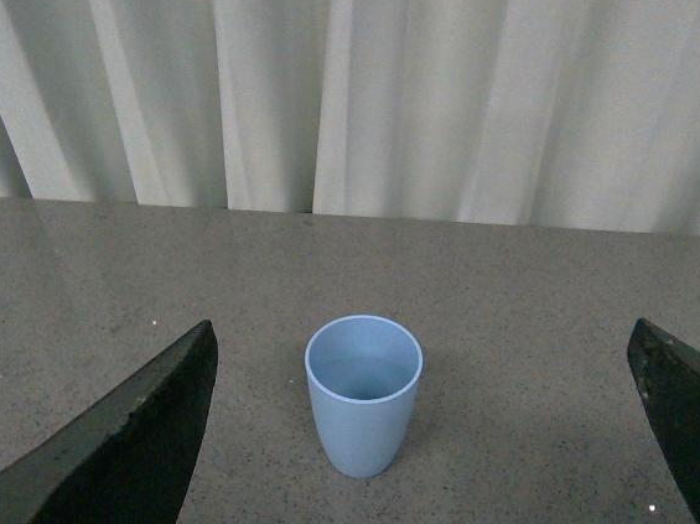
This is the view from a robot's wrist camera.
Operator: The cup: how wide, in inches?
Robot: 3
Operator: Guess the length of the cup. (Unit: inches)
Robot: 5
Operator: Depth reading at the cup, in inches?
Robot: 15
